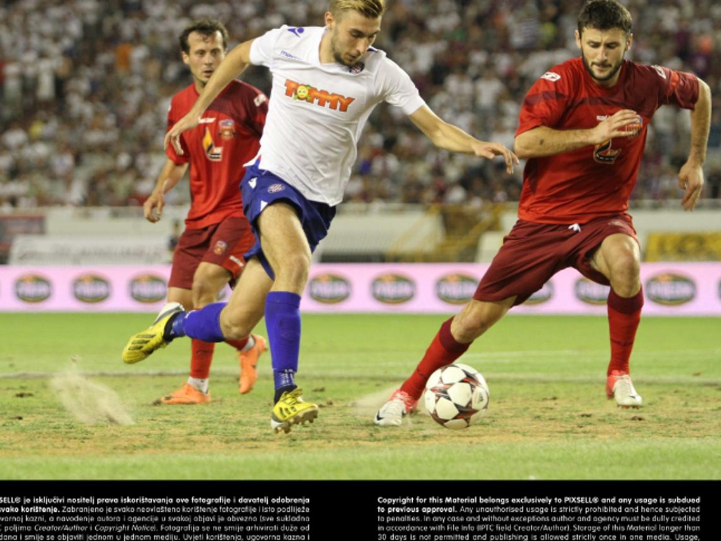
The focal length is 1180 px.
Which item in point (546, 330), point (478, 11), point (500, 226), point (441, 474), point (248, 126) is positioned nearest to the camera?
point (441, 474)

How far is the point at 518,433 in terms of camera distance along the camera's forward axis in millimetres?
7453

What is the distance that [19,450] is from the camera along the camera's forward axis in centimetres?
665

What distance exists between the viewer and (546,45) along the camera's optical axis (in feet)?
91.8

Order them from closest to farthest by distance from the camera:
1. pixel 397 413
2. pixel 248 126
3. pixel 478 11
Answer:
pixel 397 413 → pixel 248 126 → pixel 478 11

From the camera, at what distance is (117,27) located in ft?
108

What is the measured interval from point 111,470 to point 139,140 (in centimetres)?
2384

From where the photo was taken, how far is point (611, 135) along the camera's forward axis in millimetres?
7273

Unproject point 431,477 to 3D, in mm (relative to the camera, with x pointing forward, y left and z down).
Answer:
(5638, -340, 992)

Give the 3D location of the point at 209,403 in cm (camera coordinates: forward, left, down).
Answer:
(925, 119, 105)

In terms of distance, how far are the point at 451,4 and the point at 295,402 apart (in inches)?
972

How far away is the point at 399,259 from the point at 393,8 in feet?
33.7

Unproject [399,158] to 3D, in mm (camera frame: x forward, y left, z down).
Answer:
(26640, -889, -2538)

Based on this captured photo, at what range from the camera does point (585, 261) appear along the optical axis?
7.99 m

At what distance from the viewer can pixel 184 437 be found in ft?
23.8

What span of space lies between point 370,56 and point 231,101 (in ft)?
7.58

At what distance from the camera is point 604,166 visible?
797 cm

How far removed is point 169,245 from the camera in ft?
74.9

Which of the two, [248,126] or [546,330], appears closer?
[248,126]

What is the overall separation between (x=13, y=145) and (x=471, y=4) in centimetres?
1211

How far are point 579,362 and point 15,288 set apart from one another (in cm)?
1358

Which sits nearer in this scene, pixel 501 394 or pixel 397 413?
pixel 397 413
